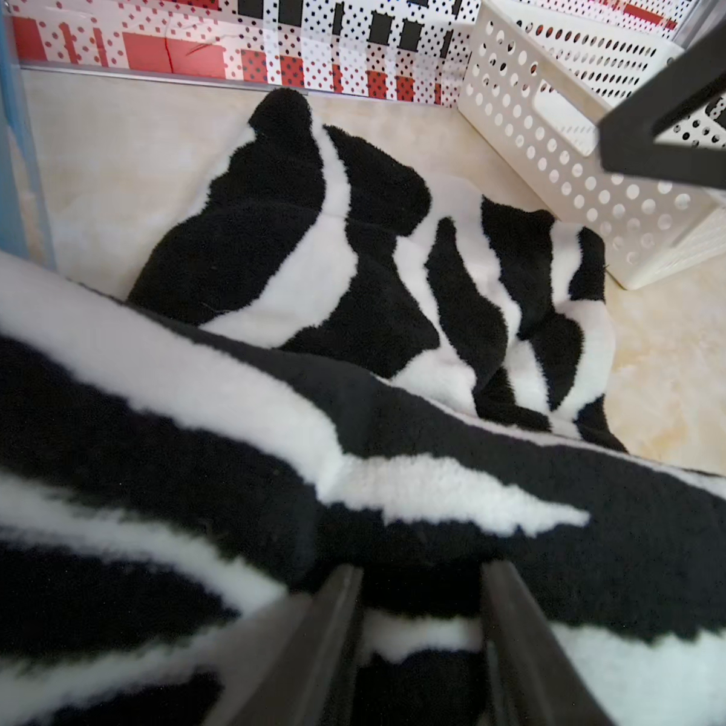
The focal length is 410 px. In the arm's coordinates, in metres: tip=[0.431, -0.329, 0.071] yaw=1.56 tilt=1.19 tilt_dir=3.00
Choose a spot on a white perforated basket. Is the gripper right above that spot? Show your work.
White perforated basket: at (553, 66)
Spot straight below the gripper: (415, 588)
Gap right in the picture ≈ 0.094 m
Gap up in the picture ≈ 0.313 m
Picture right, in the arm's axes = (cos(yaw), sin(yaw)) = (cos(1.56), sin(1.56)) = (0.011, 1.000)
Picture up, in the arm's axes = (-sin(yaw), cos(yaw)) = (-1.000, 0.011)
Move = gap right * picture right + gap up * picture up = 0.094 * (0.011, 1.000) + 0.313 * (-1.000, 0.011) = (-0.312, 0.097) m
Goal = tip + move = (0.431, -0.329) + (-0.312, 0.097) = (0.119, -0.232) m
Length of the move = sqrt((-0.312)^2 + 0.097^2) = 0.327 m
Lined up (within 0.02 m)? 0.327 >= 0.02, so no
